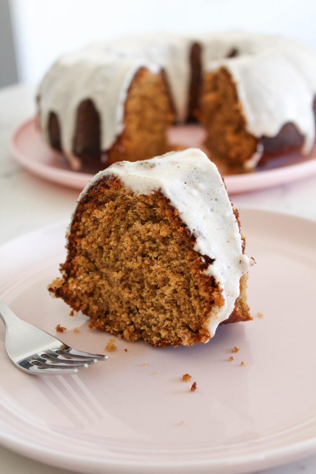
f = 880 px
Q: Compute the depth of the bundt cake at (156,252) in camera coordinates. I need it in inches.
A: 14.7 in
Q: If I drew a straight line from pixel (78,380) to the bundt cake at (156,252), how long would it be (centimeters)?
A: 6.3 cm
